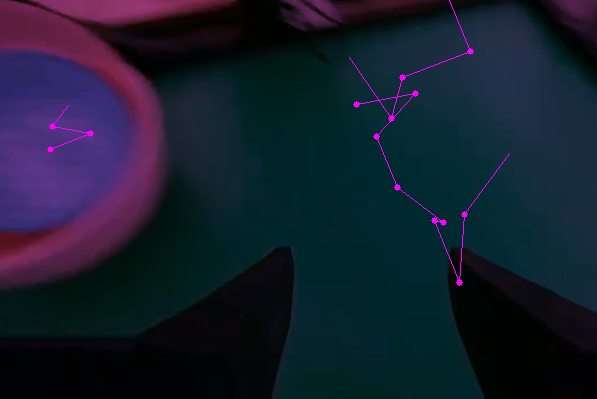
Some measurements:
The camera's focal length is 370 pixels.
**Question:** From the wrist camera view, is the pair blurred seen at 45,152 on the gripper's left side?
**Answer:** Yep.

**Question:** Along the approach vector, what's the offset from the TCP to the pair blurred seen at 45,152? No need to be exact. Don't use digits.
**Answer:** Thirteen centimetres.

